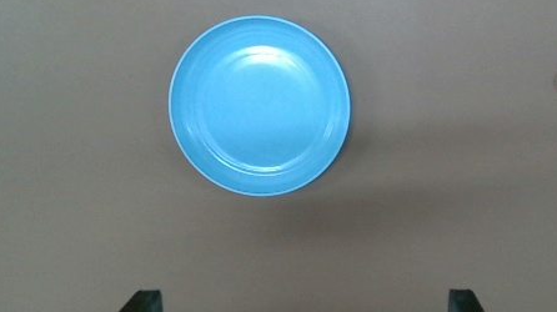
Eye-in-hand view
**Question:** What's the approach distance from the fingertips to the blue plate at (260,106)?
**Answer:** Looks like 0.385 meters.

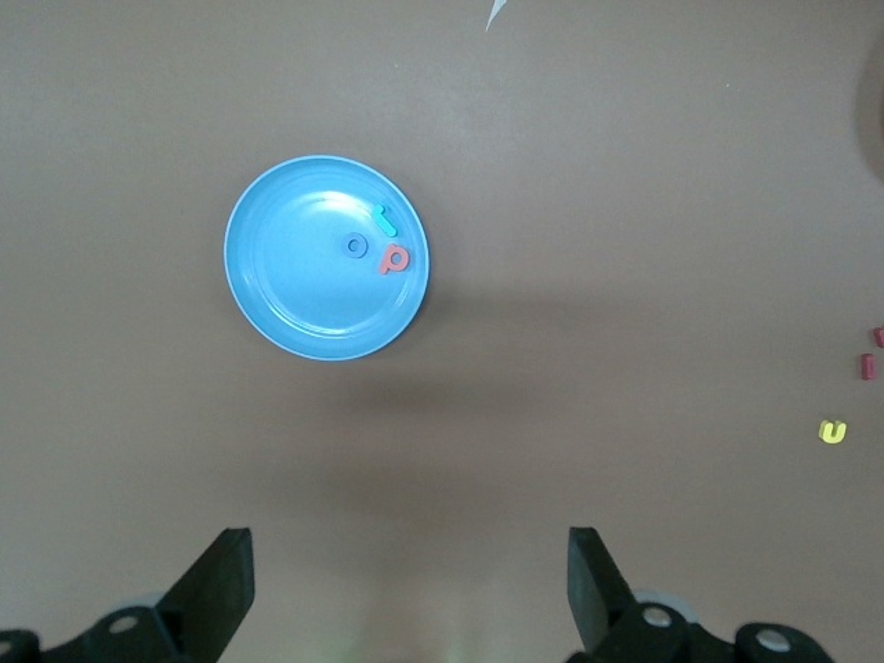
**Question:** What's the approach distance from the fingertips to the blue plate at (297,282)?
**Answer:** Looks like 0.383 meters.

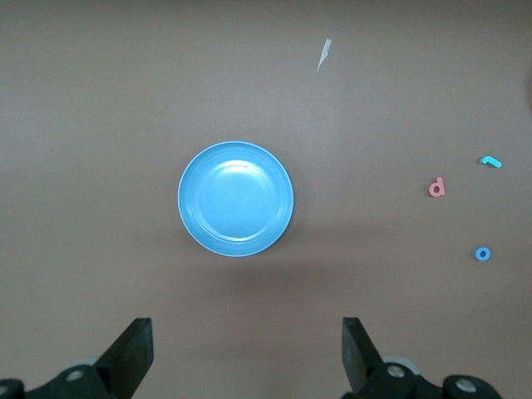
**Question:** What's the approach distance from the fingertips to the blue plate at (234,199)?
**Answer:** Looks like 0.407 meters.

